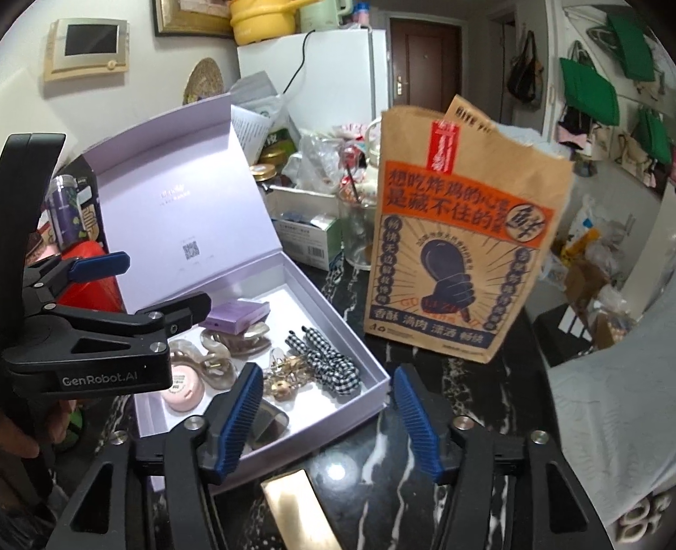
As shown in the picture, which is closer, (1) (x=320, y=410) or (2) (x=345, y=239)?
(1) (x=320, y=410)

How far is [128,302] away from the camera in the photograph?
273 mm

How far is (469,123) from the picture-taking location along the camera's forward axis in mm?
182

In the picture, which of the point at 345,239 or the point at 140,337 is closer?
the point at 140,337

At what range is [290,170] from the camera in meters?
0.424

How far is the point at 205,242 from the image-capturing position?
319 mm

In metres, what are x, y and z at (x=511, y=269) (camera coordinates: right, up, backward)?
(0.148, 0.007, -0.201)

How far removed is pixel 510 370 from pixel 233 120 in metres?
0.588

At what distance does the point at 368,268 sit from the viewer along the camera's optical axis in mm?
404

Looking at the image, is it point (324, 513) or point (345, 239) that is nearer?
point (324, 513)

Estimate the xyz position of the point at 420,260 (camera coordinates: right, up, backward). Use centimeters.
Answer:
(7.3, 1.3, -23.6)

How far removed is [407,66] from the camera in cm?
270.3

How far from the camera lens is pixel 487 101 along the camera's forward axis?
7.550 ft

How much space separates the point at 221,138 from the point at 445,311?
371mm

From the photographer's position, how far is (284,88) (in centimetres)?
77.0

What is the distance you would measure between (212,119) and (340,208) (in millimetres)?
236

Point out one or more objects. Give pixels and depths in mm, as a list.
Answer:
- brass strip (303, 518): 135 mm

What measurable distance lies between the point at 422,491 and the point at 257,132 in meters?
0.576
